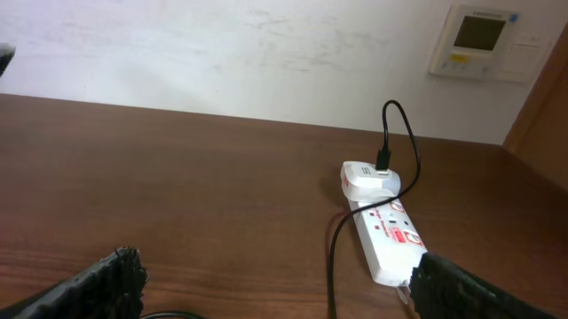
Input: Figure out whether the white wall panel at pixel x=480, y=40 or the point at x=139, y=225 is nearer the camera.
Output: the point at x=139, y=225
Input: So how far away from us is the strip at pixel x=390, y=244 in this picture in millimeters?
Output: 304 mm
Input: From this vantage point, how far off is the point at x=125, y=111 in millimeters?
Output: 574 mm
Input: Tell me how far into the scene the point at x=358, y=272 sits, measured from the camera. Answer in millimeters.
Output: 300 mm
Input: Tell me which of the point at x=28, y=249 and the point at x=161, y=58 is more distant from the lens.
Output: the point at x=161, y=58
